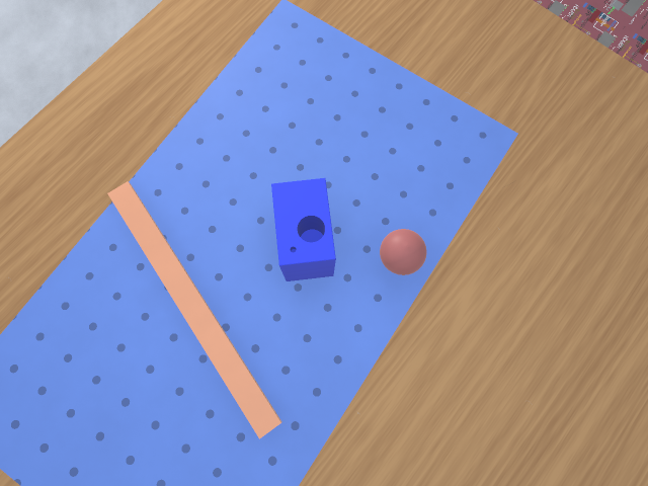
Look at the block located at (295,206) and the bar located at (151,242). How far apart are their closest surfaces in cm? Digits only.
7.3
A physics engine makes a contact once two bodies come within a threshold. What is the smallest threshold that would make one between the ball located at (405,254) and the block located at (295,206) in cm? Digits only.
4.4
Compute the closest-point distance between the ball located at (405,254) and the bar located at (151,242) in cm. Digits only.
15.5
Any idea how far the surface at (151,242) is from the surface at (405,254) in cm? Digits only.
24.0
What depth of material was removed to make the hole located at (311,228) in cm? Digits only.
4.1
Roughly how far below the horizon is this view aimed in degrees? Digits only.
76
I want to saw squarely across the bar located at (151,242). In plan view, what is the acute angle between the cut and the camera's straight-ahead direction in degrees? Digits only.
55
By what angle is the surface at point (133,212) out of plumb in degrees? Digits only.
90
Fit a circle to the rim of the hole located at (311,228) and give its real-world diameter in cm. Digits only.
2.3
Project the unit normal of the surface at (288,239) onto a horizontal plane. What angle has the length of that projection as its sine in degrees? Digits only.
0
